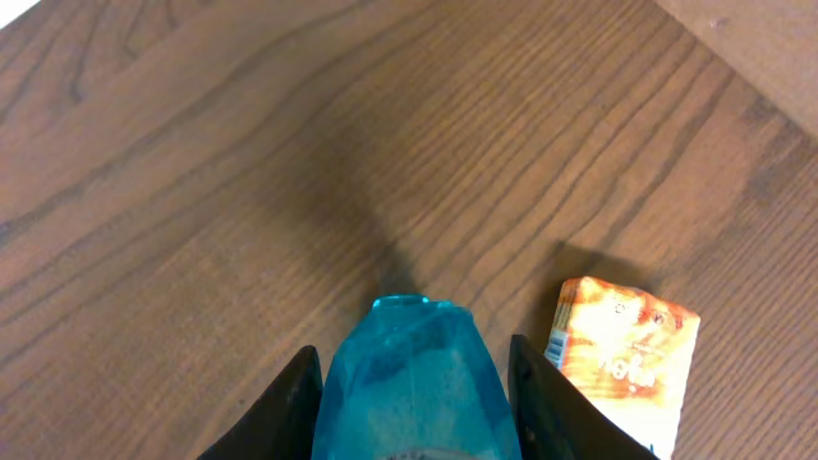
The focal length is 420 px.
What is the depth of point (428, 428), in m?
0.07
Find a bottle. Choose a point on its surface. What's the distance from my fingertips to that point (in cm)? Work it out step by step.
Where the fingertips would meet: pixel (404, 380), depth ≈ 9.5 cm
Bottle: pixel (413, 401), depth ≈ 7.2 cm
Forward = object depth − fingertip depth = 7.2 − 9.5 = -2.3 cm
Right of the fingertips ≈ 0.2 cm
Down from the fingertips ≈ -0.4 cm
Total distance = √(forward² + right² + down²) = √((-2.3)² + 0.2² + (-0.4)²) = 2.3 cm
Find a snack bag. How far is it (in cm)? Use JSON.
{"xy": [623, 332], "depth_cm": 18.2}
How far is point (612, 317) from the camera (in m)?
0.18
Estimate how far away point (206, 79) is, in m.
0.22
